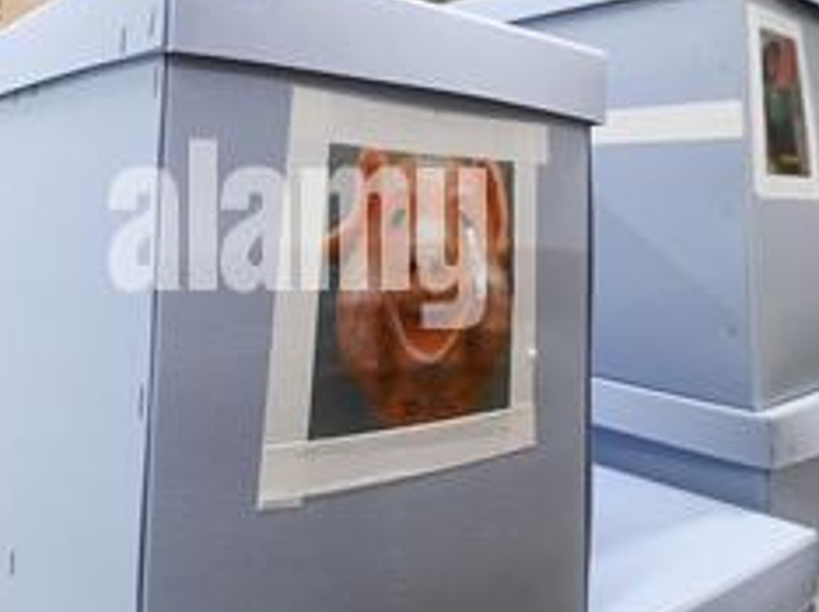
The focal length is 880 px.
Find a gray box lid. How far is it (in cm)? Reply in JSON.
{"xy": [278, 33], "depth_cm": 54.3}
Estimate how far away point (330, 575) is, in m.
0.584
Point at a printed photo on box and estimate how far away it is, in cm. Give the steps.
Location: (400, 299)
Edges: (365, 487), (432, 113)
Size in the image = sqrt((432 - 365)**2 + (487 - 113)**2) = 380 px
Physical size ~ 26.6 cm
Distance from the camera = focal length * physical size / size in the image = 880 * 26.6 / 380 = 61.6 cm
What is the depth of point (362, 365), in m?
0.599
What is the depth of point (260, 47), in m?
0.537
